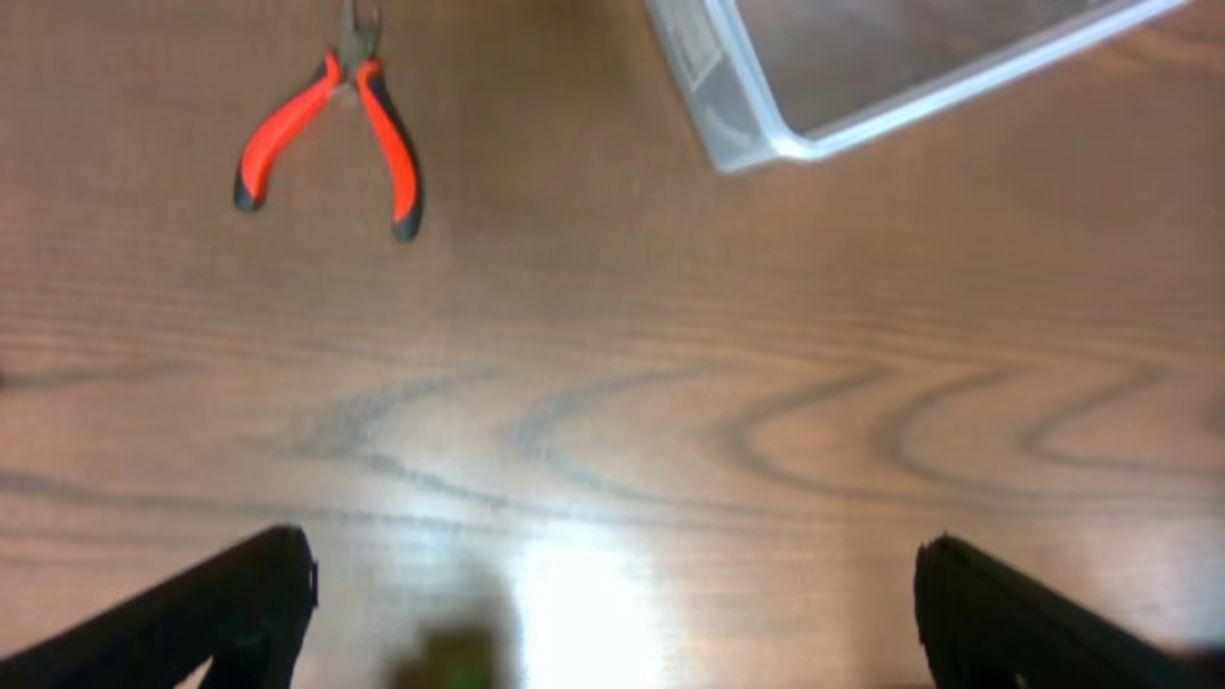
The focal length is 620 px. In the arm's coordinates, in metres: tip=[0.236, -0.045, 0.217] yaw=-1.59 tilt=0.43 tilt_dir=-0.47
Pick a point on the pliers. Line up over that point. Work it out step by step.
Pliers: pixel (351, 67)
Spot straight below the gripper: (525, 379)
Error right in the picture: about -0.081 m
Error up in the picture: about 0.147 m
Picture right, in the arm's axes = (cos(yaw), sin(yaw)) = (cos(-1.59), sin(-1.59)) = (-0.019, -1.000)
Picture up, in the arm's axes = (-sin(yaw), cos(yaw)) = (1.000, -0.019)
Move = error right * picture right + error up * picture up = -0.081 * (-0.019, -1.000) + 0.147 * (1.000, -0.019) = (0.149, 0.078) m
Goal = tip + move = (0.236, -0.045) + (0.149, 0.078) = (0.385, 0.033) m
Length of the move = sqrt(0.149^2 + 0.078^2) = 0.168 m
Already lined up (within 0.02 m)? 0.168 >= 0.02, so no
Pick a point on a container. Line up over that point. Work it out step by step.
Container: pixel (810, 75)
Spot straight below the gripper: (525, 379)
Error right in the picture: about 0.151 m
Error up in the picture: about 0.163 m
Picture right, in the arm's axes = (cos(yaw), sin(yaw)) = (cos(-1.59), sin(-1.59)) = (-0.019, -1.000)
Picture up, in the arm's axes = (-sin(yaw), cos(yaw)) = (1.000, -0.019)
Move = error right * picture right + error up * picture up = 0.151 * (-0.019, -1.000) + 0.163 * (1.000, -0.019) = (0.160, -0.154) m
Goal = tip + move = (0.236, -0.045) + (0.160, -0.154) = (0.396, -0.199) m
Length of the move = sqrt(0.160^2 + (-0.154)^2) = 0.222 m
Already lined up (within 0.02 m)? 0.222 >= 0.02, so no
